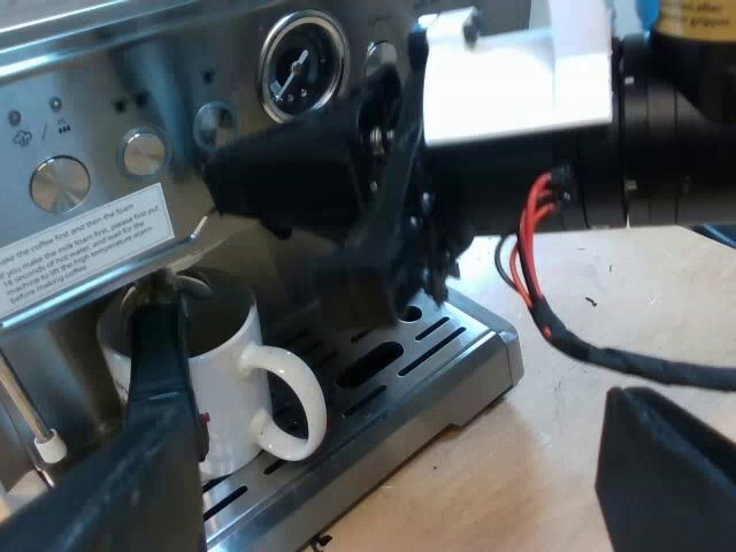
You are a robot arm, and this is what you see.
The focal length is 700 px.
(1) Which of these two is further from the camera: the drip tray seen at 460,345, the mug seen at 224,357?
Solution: drip tray
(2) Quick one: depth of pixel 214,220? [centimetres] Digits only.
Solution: 27.9
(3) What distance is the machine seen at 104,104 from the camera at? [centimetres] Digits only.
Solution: 22.6
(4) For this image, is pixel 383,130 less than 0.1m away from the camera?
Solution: No
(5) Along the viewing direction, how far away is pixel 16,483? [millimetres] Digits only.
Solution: 403
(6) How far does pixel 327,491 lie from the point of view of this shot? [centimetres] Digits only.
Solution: 40.4
